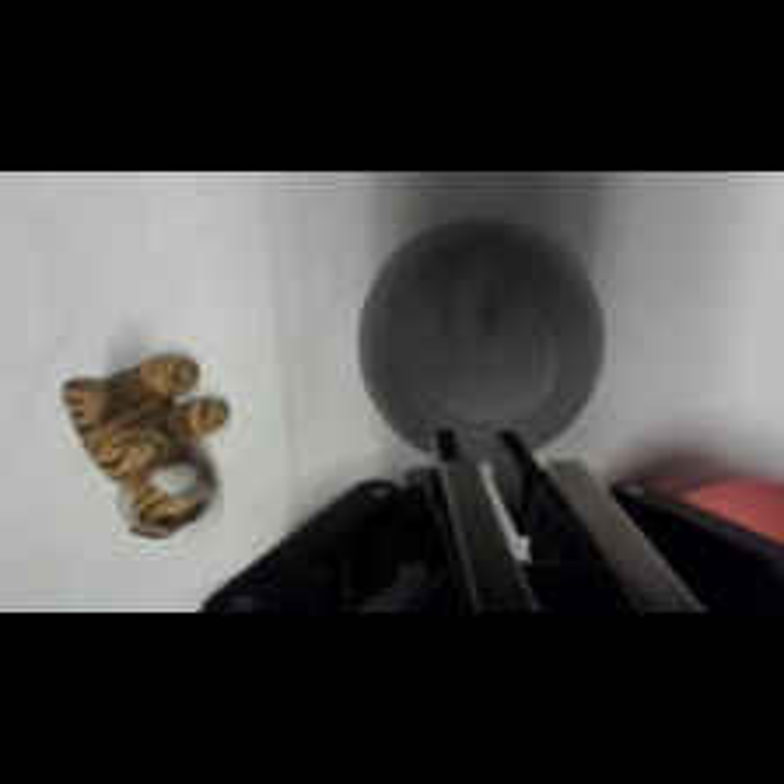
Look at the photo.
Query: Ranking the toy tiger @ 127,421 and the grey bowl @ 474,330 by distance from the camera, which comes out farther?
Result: It's the toy tiger.
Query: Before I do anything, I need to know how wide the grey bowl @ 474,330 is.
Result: The grey bowl @ 474,330: about 15.1 centimeters.
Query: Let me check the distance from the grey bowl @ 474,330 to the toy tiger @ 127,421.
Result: 24.8 centimeters or so.
